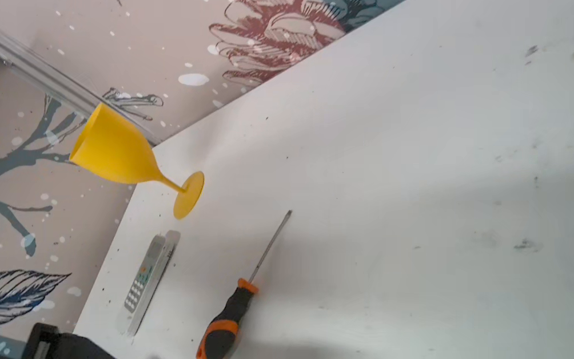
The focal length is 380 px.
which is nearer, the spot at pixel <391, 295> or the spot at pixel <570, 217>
spot at pixel <570, 217>
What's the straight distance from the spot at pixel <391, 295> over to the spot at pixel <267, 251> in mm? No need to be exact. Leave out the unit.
140
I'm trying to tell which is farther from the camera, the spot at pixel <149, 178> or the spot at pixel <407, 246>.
spot at pixel <149, 178>
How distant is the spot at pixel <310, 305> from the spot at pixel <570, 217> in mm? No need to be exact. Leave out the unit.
164
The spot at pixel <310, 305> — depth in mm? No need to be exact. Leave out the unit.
293
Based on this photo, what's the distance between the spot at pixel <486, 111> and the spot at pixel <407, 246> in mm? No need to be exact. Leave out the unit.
96
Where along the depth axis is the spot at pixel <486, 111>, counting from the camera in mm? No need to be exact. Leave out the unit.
274
